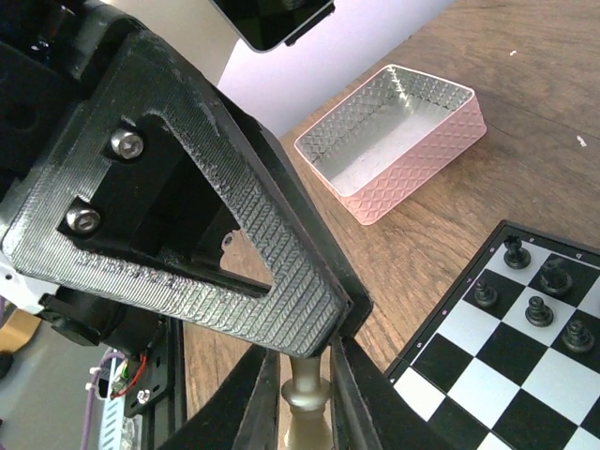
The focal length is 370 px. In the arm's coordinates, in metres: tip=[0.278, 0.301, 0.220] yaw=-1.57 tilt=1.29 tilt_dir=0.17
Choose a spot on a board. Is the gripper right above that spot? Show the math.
Board: at (488, 403)
Going straight down, the gripper lands at: (304, 356)
Error right in the picture: about 0.040 m
Error up in the picture: about -0.021 m
Picture right, in the arm's axes = (cos(yaw), sin(yaw)) = (cos(-1.57), sin(-1.57)) = (0.001, -1.000)
Picture up, in the arm's axes = (-sin(yaw), cos(yaw)) = (1.000, 0.001)
Move = error right * picture right + error up * picture up = 0.040 * (0.001, -1.000) + (-0.021) * (1.000, 0.001) = (-0.021, -0.040) m
Target = tip + move = (0.278, 0.301) + (-0.021, -0.040) = (0.257, 0.261) m
Distance to move = sqrt((-0.021)^2 + (-0.040)^2) = 0.045 m
Lined up (within 0.02 m)? 0.045 >= 0.02, so no
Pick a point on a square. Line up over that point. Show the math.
Square: at (509, 352)
Going straight down, the gripper lands at: (304, 356)
Error right in the picture: about 0.048 m
Error up in the picture: about 0.070 m
Picture right, in the arm's axes = (cos(yaw), sin(yaw)) = (cos(-1.57), sin(-1.57)) = (0.001, -1.000)
Picture up, in the arm's axes = (-sin(yaw), cos(yaw)) = (1.000, 0.001)
Move = error right * picture right + error up * picture up = 0.048 * (0.001, -1.000) + 0.070 * (1.000, 0.001) = (0.070, -0.048) m
Target = tip + move = (0.278, 0.301) + (0.070, -0.048) = (0.348, 0.253) m
Distance to move = sqrt(0.070^2 + (-0.048)^2) = 0.085 m
Already lined up (within 0.02 m)? 0.085 >= 0.02, so no
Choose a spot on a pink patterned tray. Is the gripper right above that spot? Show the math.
Pink patterned tray: at (409, 121)
Going straight down, the gripper lands at: (304, 356)
Error right in the picture: about 0.046 m
Error up in the picture: about 0.390 m
Picture right, in the arm's axes = (cos(yaw), sin(yaw)) = (cos(-1.57), sin(-1.57)) = (0.001, -1.000)
Picture up, in the arm's axes = (-sin(yaw), cos(yaw)) = (1.000, 0.001)
Move = error right * picture right + error up * picture up = 0.046 * (0.001, -1.000) + 0.390 * (1.000, 0.001) = (0.390, -0.046) m
Target = tip + move = (0.278, 0.301) + (0.390, -0.046) = (0.668, 0.255) m
Distance to move = sqrt(0.390^2 + (-0.046)^2) = 0.393 m
Lined up (within 0.02 m)? 0.393 >= 0.02, so no
